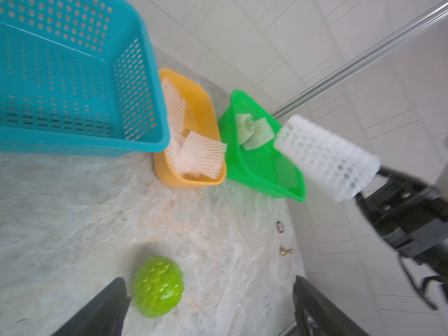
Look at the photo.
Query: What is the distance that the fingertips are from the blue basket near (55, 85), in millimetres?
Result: 366 millimetres from the fingertips.
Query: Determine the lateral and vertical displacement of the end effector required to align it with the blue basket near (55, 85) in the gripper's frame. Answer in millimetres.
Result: It's 245 millimetres to the left and 74 millimetres up in the gripper's frame.
